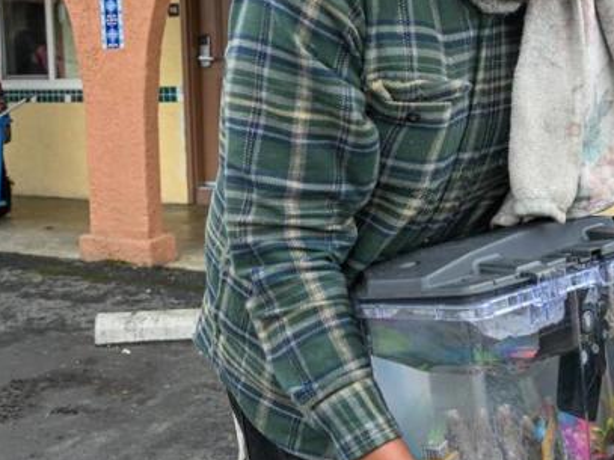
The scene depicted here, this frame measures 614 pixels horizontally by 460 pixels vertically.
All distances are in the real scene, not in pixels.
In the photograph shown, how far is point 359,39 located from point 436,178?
26 cm

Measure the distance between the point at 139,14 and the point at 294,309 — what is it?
558 centimetres

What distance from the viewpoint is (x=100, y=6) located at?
678cm

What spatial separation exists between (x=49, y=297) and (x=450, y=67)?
5213 millimetres

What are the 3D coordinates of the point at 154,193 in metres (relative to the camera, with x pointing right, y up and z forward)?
(-1.04, 0.25, 6.99)

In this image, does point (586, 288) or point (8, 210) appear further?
point (8, 210)

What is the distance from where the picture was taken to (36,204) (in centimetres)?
955

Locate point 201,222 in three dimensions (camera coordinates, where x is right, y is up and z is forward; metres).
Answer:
(-0.88, 0.07, 8.55)

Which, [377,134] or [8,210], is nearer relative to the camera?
[377,134]

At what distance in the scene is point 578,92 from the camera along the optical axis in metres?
1.57

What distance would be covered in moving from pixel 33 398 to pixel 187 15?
494cm

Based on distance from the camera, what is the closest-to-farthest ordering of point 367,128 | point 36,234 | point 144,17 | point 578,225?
point 367,128, point 578,225, point 144,17, point 36,234

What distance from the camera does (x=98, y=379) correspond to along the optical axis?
16.1ft

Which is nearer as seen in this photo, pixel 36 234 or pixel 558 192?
pixel 558 192

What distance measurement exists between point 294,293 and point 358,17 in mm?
381

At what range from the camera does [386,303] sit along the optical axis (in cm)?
143

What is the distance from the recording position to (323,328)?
55.4 inches

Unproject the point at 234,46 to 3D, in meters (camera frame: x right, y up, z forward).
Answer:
(-0.10, 0.25, 1.38)

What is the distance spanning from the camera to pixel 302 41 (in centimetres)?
135

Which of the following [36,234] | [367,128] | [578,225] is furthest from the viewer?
[36,234]

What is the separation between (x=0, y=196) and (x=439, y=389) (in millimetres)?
7697

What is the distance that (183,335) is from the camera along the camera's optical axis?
17.6ft

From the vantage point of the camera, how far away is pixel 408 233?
156cm
